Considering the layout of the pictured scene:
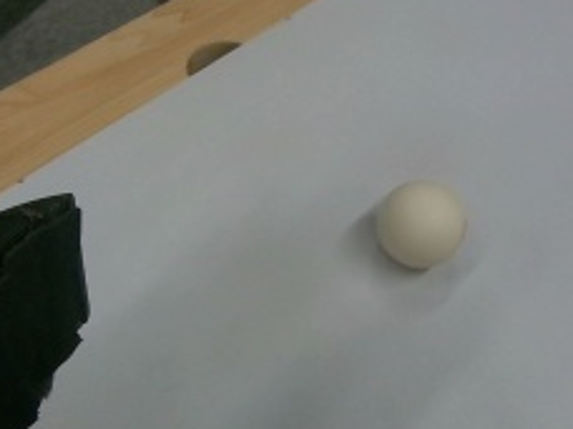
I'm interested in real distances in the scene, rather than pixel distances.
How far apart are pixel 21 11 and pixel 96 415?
1.47 meters

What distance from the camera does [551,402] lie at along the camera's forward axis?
0.733 ft

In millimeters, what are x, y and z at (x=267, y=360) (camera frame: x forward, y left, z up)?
(235, 8, -62)

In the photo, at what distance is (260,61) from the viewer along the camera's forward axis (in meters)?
0.34

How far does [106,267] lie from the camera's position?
26.1 centimetres

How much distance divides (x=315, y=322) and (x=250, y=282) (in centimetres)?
3.6

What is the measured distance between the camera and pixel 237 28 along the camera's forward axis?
39.7 cm

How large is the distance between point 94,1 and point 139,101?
1.25 metres

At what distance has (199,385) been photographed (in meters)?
0.23

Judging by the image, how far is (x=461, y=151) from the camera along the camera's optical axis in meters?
0.30

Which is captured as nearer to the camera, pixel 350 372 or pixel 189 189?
pixel 350 372

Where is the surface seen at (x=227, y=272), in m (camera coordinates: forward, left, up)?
(0.259, 0.028, -0.027)

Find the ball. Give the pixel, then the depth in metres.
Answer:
(420, 227), 0.234 metres

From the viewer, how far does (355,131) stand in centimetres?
31.0

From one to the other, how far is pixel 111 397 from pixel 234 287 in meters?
0.07

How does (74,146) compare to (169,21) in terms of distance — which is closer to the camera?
(74,146)

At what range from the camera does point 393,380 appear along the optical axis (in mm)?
230
